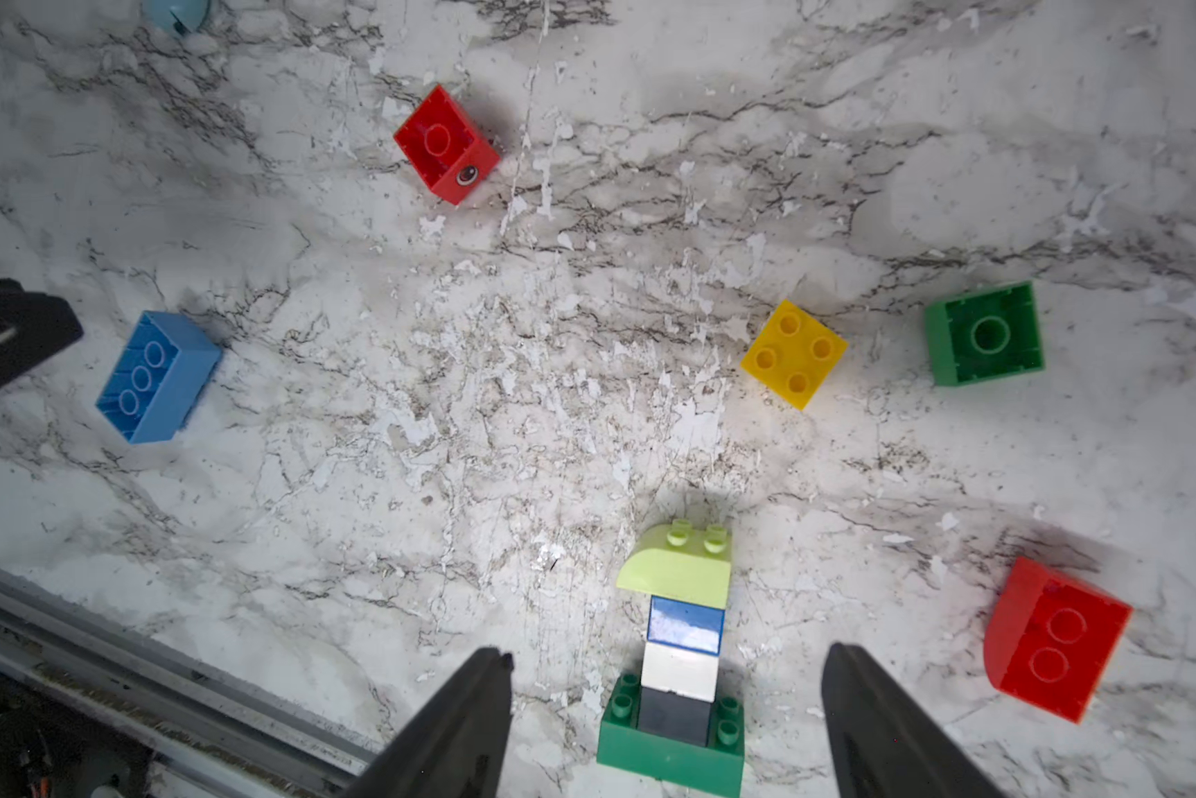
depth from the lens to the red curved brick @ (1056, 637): 6.9 in
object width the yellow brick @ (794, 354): 1.3 in
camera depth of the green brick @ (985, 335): 7.2 in
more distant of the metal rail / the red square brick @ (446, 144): The metal rail
